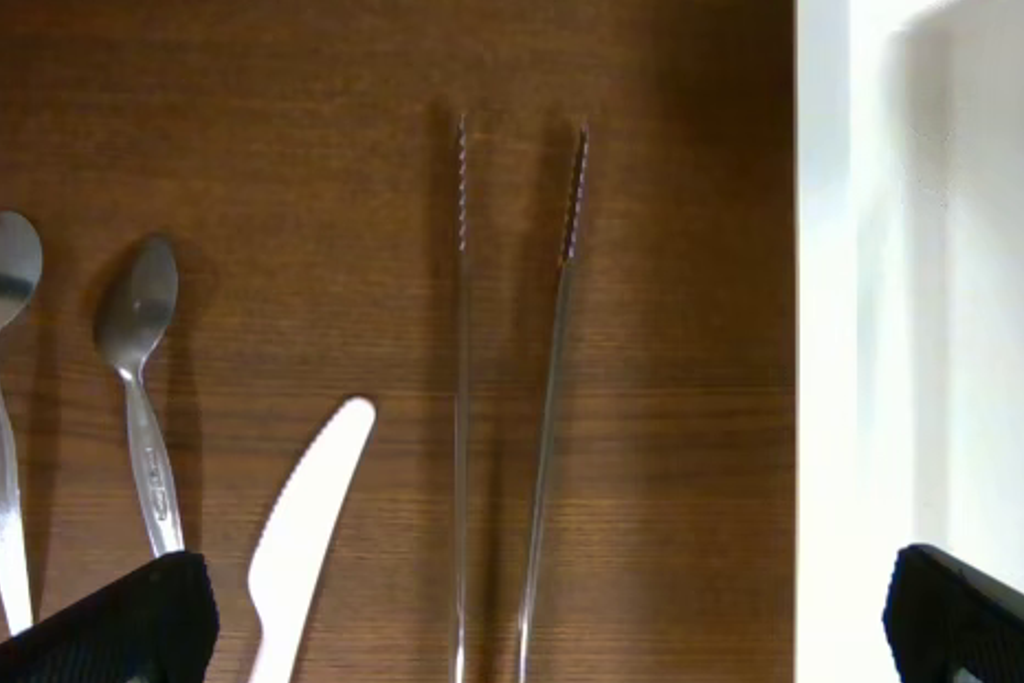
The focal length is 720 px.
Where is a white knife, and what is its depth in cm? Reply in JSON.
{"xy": [286, 563], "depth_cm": 23.7}
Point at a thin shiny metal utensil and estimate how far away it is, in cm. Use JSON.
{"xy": [581, 159], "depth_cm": 24.8}
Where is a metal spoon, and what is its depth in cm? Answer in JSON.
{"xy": [141, 299], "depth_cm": 23.4}
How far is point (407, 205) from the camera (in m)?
0.24
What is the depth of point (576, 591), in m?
0.25
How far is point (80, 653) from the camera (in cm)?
7.0
